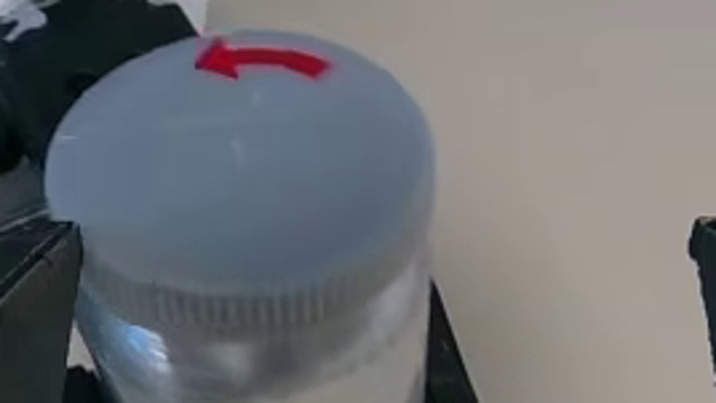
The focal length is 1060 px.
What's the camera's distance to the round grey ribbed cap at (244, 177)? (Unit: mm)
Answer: 122 millimeters from the camera.
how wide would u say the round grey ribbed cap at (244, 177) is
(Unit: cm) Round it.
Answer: 5 centimeters wide.
